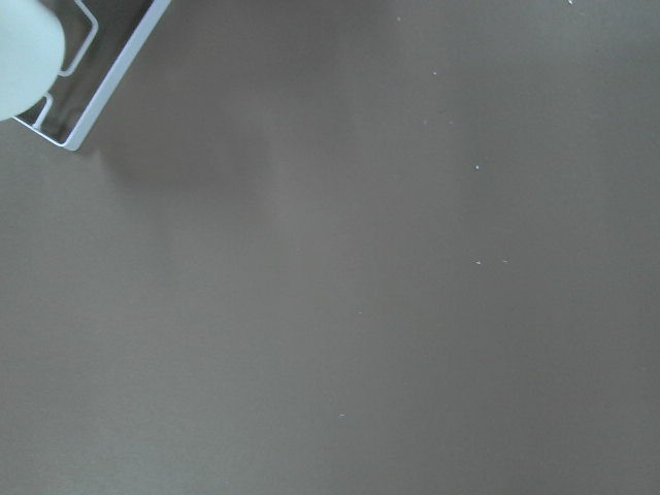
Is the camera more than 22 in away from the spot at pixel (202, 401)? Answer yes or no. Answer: no
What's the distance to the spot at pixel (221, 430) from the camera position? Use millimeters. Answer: ~331 mm
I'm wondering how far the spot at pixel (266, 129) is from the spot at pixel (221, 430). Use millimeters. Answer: ~211 mm
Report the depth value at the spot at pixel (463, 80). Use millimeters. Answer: ~329 mm
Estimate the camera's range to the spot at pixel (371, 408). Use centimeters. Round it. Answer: ~33 cm
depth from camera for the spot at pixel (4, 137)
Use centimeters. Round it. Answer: ~34 cm
